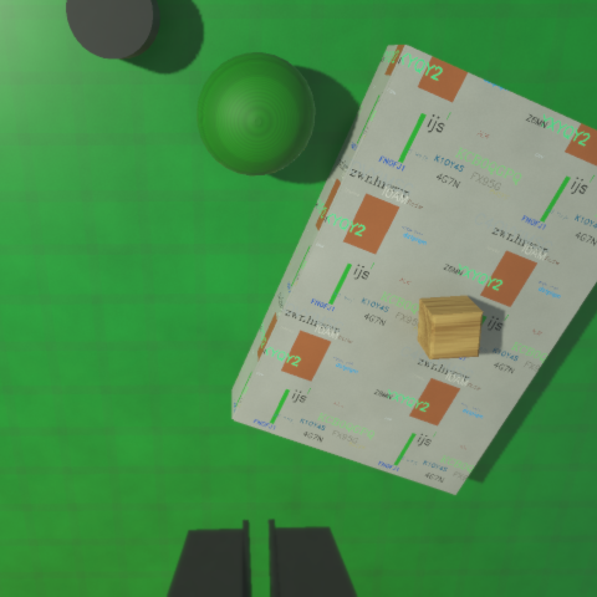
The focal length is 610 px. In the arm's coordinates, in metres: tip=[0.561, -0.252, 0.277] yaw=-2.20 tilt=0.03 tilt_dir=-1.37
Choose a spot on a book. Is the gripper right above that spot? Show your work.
Book: at (434, 228)
Spot straight below the gripper: (239, 188)
Error right in the picture ≈ 0.098 m
Error up in the picture ≈ -0.018 m
Picture right, in the arm's axes = (cos(yaw), sin(yaw)) = (cos(-2.20), sin(-2.20)) = (-0.589, -0.808)
Picture up, in the arm's axes = (-sin(yaw), cos(yaw)) = (0.808, -0.589)
Move = error right × picture right + error up × picture up = 0.098 × (-0.589, -0.808) + (-0.018) × (0.808, -0.589) = (-0.072, -0.069) m
Target = tip + move = (0.561, -0.252) + (-0.072, -0.069) = (0.489, -0.321) m
Length of the move = √((-0.072)² + (-0.069)²) = 0.100 m
Lined up (within 0.02 m)? 0.100 ≥ 0.02, so no
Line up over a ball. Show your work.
Ball: at (255, 113)
Spot straight below the gripper: (239, 188)
Error right in the picture ≈ 0.008 m
Error up in the picture ≈ 0.044 m
Picture right, in the arm's axes = (cos(yaw), sin(yaw)) = (cos(-2.20), sin(-2.20)) = (-0.589, -0.808)
Picture up, in the arm's axes = (-sin(yaw), cos(yaw)) = (0.808, -0.589)
Move = error right × picture right + error up × picture up = 0.008 × (-0.589, -0.808) + 0.044 × (0.808, -0.589) = (0.031, -0.032) m
Target = tip + move = (0.561, -0.252) + (0.031, -0.032) = (0.592, -0.284) m
Length of the move = √(0.031² + (-0.032)²) = 0.045 m
Already lined up (within 0.02 m)? 0.045 ≥ 0.02, so no
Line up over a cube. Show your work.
Cube: at (449, 327)
Spot straight below the gripper: (239, 188)
Error right in the picture ≈ 0.101 m
Error up in the picture ≈ -0.062 m
Picture right, in the arm's axes = (cos(yaw), sin(yaw)) = (cos(-2.20), sin(-2.20)) = (-0.589, -0.808)
Picture up, in the arm's axes = (-sin(yaw), cos(yaw)) = (0.808, -0.589)
Move = error right × picture right + error up × picture up = 0.101 × (-0.589, -0.808) + (-0.062) × (0.808, -0.589) = (-0.110, -0.045) m
Target = tip + move = (0.561, -0.252) + (-0.110, -0.045) = (0.451, -0.297) m
Length of the move = √((-0.110)² + (-0.045)²) = 0.119 m
Already lined up (within 0.02 m)? 0.119 ≥ 0.02, so no
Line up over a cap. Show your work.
Cap: at (113, 26)
Spot straight below the gripper: (239, 188)
Error right in the picture ≈ -0.054 m
Error up in the picture ≈ 0.083 m
Picture right, in the arm's axes = (cos(yaw), sin(yaw)) = (cos(-2.20), sin(-2.20)) = (-0.589, -0.808)
Picture up, in the arm's axes = (-sin(yaw), cos(yaw)) = (0.808, -0.589)
Move = error right × picture right + error up × picture up = -0.054 × (-0.589, -0.808) + 0.083 × (0.808, -0.589) = (0.099, -0.005) m
Target = tip + move = (0.561, -0.252) + (0.099, -0.005) = (0.660, -0.257) m
Length of the move = √(0.099² + (-0.005)²) = 0.099 m
Already lined up (within 0.02 m)? 0.099 ≥ 0.02, so no
